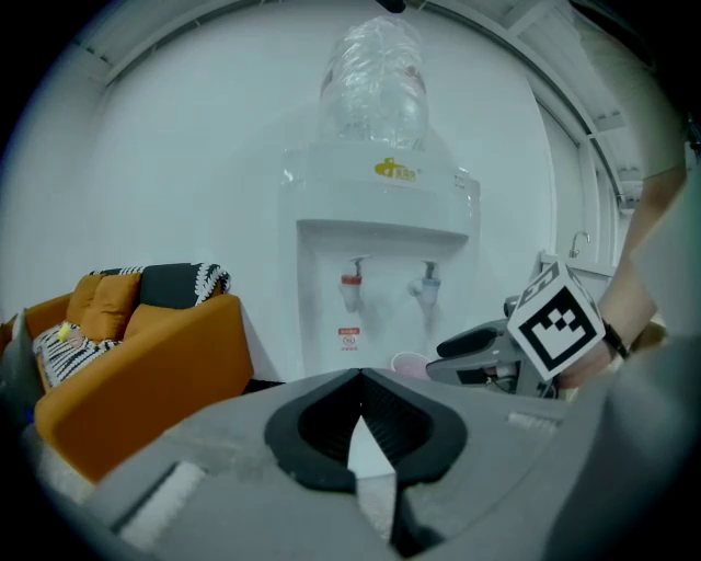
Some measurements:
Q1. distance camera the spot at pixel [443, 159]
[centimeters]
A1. 51.0 centimeters

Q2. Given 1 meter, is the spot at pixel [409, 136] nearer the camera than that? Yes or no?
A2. yes

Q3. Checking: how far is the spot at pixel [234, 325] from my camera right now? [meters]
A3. 0.536 meters

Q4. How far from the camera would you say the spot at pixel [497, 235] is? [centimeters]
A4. 60.6 centimeters

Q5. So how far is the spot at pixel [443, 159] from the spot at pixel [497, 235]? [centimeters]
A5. 42.1 centimeters

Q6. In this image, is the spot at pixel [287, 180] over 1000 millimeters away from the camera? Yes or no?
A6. no

